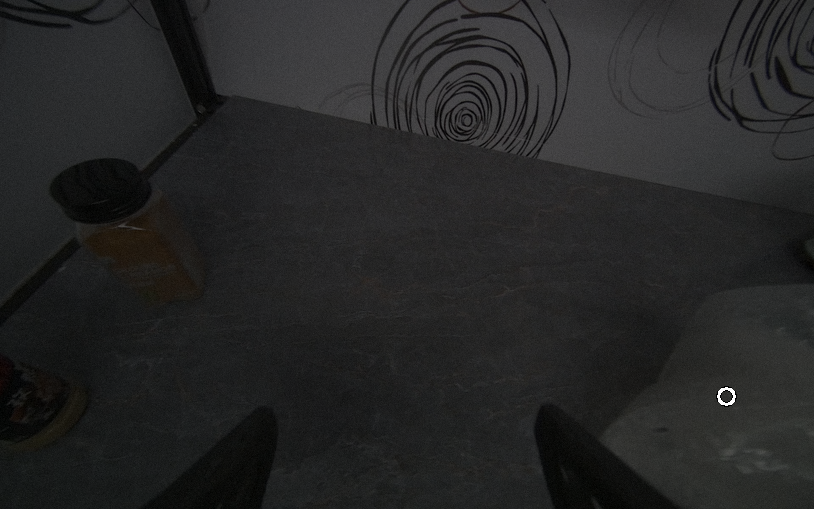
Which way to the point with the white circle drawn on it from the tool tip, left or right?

Right.

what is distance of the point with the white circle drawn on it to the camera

7.0 in.

